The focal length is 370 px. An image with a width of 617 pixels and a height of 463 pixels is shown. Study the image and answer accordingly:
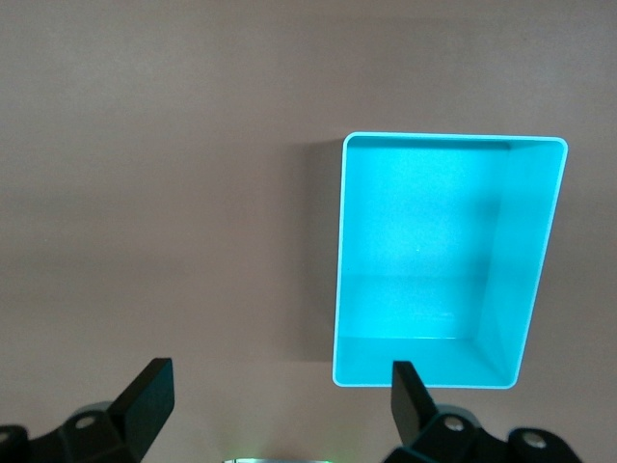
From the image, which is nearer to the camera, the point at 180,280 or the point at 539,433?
the point at 539,433

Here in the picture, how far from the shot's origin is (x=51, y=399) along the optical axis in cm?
60.7

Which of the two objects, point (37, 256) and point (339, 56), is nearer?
point (339, 56)

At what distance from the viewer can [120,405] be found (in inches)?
4.54

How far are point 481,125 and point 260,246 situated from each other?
1.102ft

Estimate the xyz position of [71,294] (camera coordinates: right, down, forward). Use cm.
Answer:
(-35.7, 9.2, 55.3)

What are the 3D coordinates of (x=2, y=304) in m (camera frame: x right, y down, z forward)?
(-0.466, 0.108, 0.558)

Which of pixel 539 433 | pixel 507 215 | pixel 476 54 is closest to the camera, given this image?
pixel 539 433

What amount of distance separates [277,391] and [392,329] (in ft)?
0.695

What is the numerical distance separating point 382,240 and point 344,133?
6.15 inches

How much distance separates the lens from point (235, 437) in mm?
627

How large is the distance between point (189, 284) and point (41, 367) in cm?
28.9

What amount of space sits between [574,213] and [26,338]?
0.832m

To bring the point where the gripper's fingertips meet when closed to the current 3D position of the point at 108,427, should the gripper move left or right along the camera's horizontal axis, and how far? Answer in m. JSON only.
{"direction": "left", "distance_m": 0.047}

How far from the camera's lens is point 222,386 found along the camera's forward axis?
598 millimetres

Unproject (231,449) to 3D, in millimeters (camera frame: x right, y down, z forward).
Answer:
(-135, 370, 634)

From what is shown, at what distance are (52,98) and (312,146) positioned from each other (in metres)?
0.340

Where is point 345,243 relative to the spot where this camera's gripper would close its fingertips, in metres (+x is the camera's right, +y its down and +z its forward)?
(0.060, -0.045, 0.364)

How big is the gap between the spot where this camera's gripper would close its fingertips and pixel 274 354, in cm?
43.8

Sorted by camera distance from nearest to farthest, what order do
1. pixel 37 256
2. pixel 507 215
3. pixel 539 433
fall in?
pixel 539 433
pixel 507 215
pixel 37 256

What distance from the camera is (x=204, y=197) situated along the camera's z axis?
0.511m

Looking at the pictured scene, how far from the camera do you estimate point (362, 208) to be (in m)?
0.513

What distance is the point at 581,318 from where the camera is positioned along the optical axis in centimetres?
55.9

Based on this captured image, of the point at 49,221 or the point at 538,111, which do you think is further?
the point at 49,221

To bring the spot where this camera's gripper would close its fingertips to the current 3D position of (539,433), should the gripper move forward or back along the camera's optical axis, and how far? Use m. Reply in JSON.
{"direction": "back", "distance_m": 0.066}

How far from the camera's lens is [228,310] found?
559 millimetres

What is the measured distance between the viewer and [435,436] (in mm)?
100
